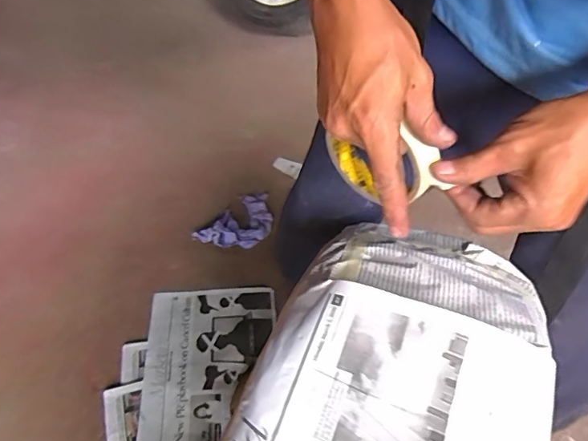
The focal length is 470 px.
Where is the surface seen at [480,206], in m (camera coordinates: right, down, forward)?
(0.118, -0.009, 0.321)

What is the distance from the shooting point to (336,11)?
0.944ft

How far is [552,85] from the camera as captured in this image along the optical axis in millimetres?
394

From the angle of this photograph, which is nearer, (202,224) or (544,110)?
(544,110)

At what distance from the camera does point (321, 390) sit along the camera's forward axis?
1.062ft

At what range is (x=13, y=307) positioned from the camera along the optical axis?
1068 mm

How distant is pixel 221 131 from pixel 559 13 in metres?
1.64

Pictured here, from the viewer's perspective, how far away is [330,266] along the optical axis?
0.41m

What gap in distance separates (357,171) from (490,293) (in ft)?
0.47

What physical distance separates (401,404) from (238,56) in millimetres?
2161

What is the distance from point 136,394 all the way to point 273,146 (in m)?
0.89

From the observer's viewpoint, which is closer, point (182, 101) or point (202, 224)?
point (202, 224)

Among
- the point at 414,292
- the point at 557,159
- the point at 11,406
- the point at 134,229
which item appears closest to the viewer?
the point at 557,159

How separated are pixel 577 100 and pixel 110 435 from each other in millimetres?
910

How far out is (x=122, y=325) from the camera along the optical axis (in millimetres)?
1038

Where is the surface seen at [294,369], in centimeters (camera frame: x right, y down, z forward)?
(-0.1, 10.5, 33.6)

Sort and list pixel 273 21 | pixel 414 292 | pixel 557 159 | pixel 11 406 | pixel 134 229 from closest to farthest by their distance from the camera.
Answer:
pixel 557 159
pixel 414 292
pixel 11 406
pixel 134 229
pixel 273 21

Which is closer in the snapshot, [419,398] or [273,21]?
[419,398]

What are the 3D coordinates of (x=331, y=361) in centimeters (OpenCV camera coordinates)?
(2.5, 9.8, 33.4)

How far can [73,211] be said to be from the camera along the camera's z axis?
131.8 cm

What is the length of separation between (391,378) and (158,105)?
1.75m

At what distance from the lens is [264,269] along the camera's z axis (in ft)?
3.73

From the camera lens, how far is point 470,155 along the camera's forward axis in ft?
1.05
